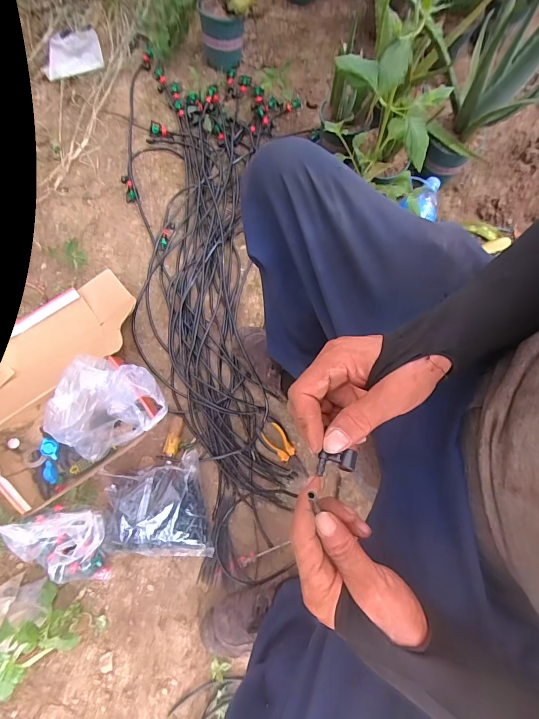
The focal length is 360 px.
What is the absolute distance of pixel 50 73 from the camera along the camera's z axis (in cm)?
100.6

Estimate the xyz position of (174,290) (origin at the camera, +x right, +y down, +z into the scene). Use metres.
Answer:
(-0.220, -0.159, 0.837)

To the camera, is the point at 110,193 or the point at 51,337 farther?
the point at 110,193

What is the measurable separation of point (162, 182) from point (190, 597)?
0.934m

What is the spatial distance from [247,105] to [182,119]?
0.559ft

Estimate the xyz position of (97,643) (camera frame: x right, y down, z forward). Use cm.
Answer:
(-32.6, 53.6, 68.4)

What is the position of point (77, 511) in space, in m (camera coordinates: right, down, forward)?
(-0.375, 0.296, 0.705)

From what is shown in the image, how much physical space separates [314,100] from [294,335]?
0.824m

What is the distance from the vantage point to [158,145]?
926 mm

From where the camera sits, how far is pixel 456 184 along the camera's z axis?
2.963 ft

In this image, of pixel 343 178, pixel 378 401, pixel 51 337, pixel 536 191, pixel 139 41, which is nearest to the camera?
pixel 378 401

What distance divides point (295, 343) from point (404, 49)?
42.1cm

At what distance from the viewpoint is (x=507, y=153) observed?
2.961ft

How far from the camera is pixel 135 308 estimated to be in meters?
0.817

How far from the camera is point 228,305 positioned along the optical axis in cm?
82.0

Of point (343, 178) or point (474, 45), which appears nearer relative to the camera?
point (343, 178)

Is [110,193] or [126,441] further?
[110,193]

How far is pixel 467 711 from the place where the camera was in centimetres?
22.9

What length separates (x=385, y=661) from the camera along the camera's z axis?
0.232m

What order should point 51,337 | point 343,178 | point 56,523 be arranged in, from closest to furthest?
1. point 343,178
2. point 56,523
3. point 51,337

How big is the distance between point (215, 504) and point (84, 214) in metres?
0.739

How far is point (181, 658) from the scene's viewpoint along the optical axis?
67.0 cm

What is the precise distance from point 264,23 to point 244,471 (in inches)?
47.24
